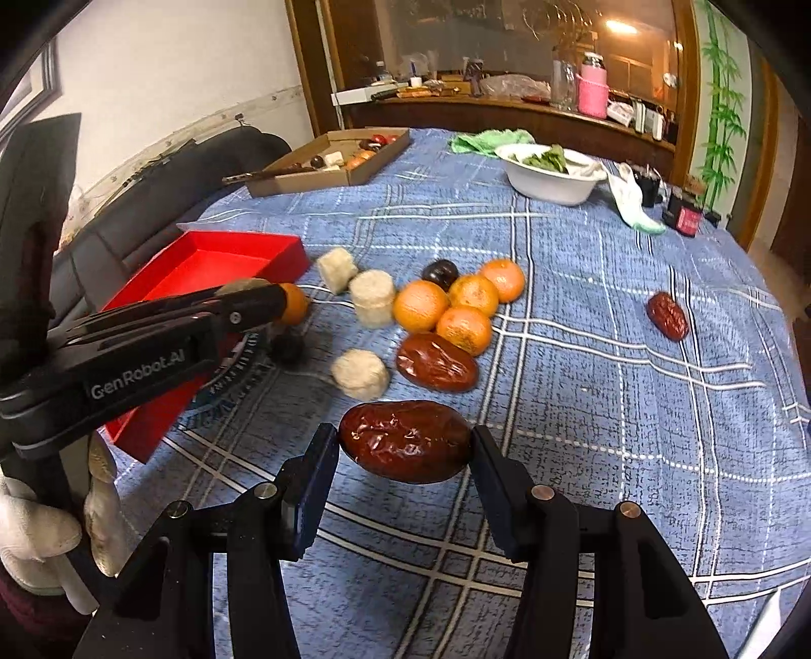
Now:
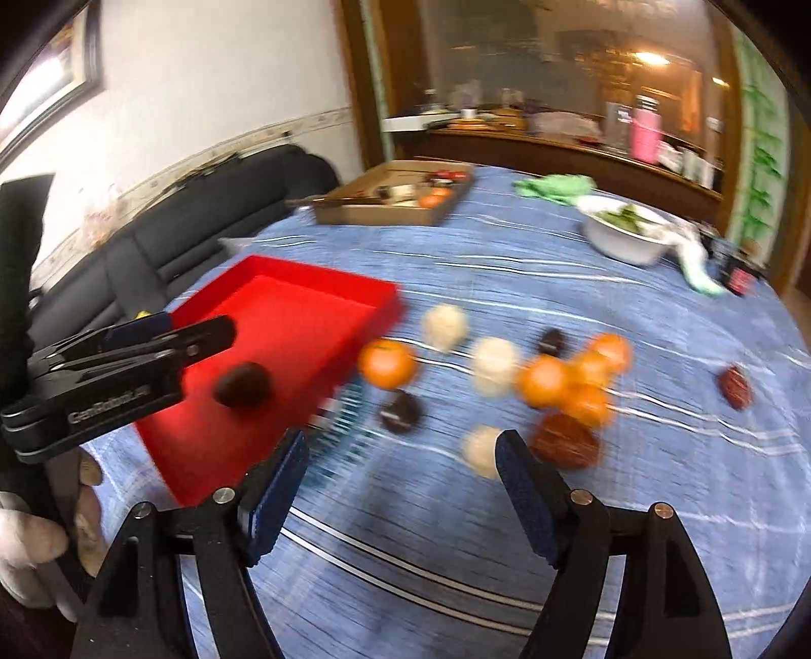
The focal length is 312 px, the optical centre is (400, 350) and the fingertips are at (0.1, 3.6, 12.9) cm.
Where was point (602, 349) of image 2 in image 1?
[491, 274]
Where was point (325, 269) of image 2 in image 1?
[243, 233]
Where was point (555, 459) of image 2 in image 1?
[420, 377]
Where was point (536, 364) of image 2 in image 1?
[406, 289]
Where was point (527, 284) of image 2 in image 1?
[431, 226]
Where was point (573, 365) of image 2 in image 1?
[454, 290]
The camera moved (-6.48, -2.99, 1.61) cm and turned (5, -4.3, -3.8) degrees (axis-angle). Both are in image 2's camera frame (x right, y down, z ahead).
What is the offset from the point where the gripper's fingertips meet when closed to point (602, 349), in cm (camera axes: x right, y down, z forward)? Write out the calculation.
Same point in image 1: (491, 274)
Lens distortion: too large to triangulate
Depth by eye ≈ 19.1 cm
Right of the camera ≈ 14.6 cm
Down from the camera ≈ -0.1 cm
From the fingertips = (right, down, depth) − fingertips = (14.6, -0.1, 19.1) − (0.1, 3.6, 12.9) = (14.5, -3.7, 6.2) cm
If I closed now, would that point be between the fingertips? no
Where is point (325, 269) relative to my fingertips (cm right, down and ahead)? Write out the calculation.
Same point in image 1: (243, 233)
Lens distortion: too large to triangulate
Depth by eye ≈ 29.5 cm
Right of the camera ≈ -7.5 cm
Down from the camera ≈ -7.9 cm
From the fingertips = (right, down, depth) − fingertips = (-7.5, -7.9, 29.5) − (0.1, 3.6, 12.9) = (-7.6, -11.5, 16.6) cm
If I closed now, would that point be between the fingertips? no
